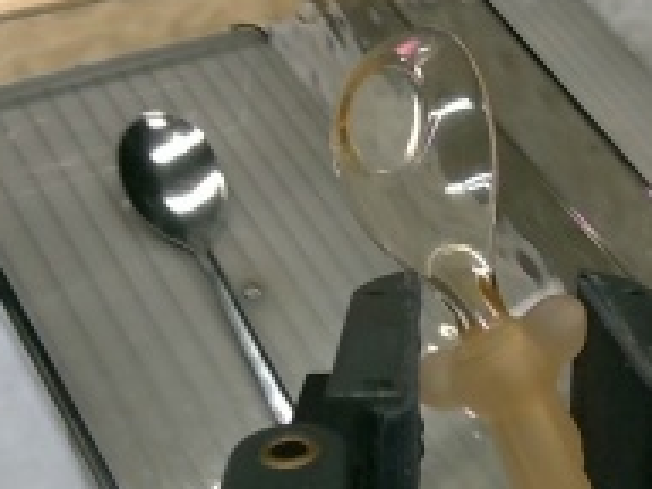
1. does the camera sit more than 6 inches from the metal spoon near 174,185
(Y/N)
Y.
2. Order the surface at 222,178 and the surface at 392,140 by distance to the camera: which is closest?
The surface at 392,140, it seems.
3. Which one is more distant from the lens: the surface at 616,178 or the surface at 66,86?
The surface at 66,86 is the farther one.
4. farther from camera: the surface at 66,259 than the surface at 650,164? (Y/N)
N.
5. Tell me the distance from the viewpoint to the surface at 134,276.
The camera is 10.7 inches from the surface at 134,276.
